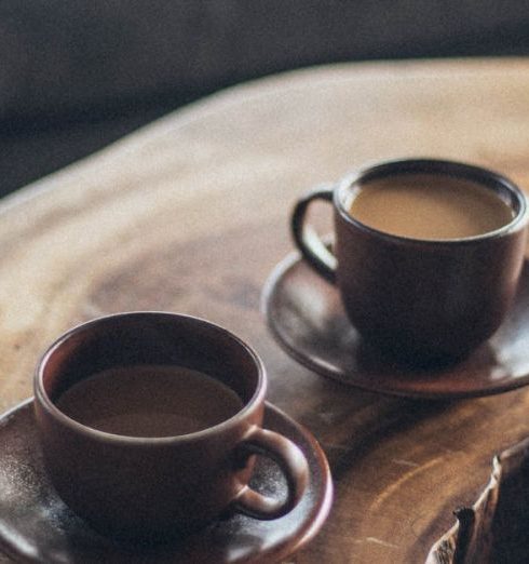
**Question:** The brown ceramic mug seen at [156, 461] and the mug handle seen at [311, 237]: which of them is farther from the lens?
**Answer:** mug handle

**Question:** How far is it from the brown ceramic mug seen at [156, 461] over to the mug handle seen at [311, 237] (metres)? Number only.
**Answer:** 0.234

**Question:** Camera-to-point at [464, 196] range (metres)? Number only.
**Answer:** 0.708

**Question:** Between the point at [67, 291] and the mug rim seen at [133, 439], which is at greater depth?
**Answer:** point at [67, 291]

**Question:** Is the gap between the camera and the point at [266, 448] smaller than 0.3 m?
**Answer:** no

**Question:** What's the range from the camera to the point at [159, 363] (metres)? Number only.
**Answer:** 0.605

